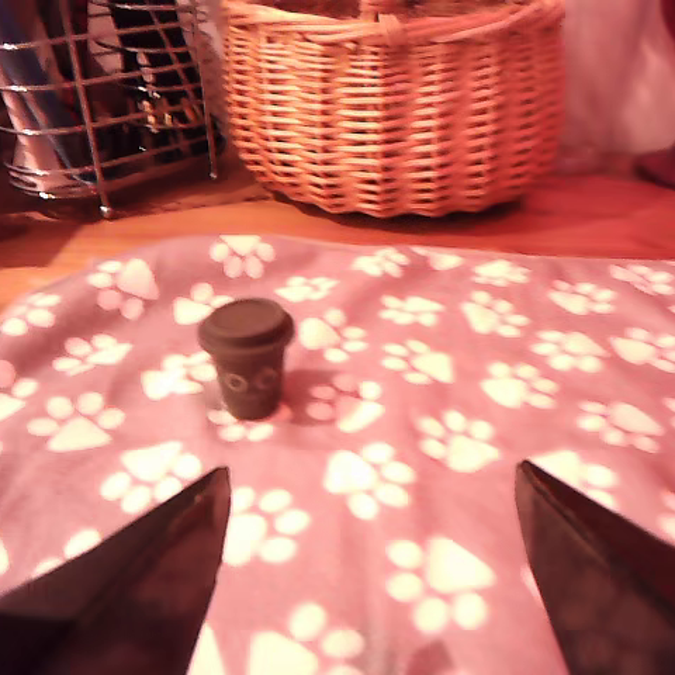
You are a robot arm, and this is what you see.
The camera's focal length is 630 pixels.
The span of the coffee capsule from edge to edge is three centimetres.
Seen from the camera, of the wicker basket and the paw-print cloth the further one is the wicker basket.
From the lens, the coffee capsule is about twenty-three centimetres away.
